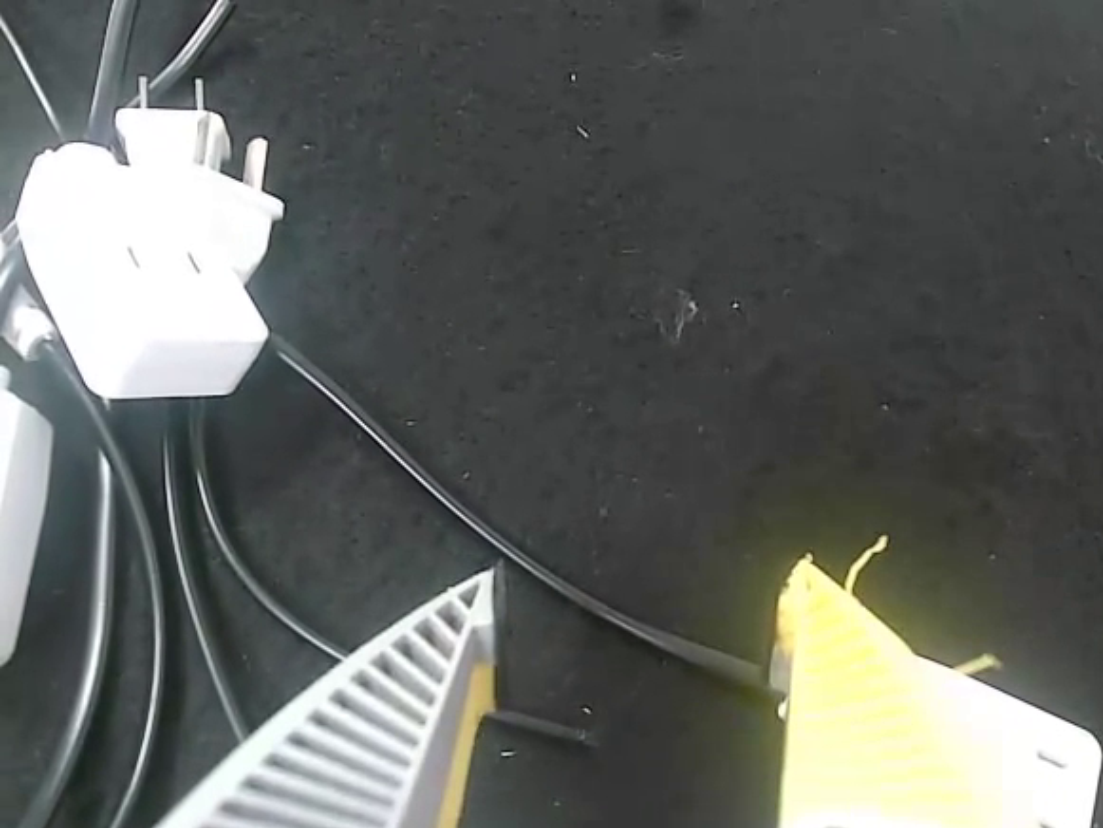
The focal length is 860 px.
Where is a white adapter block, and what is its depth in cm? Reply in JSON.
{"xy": [154, 312], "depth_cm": 16.1}
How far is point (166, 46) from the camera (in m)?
0.236
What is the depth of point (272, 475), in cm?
18.6
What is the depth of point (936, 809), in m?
0.087
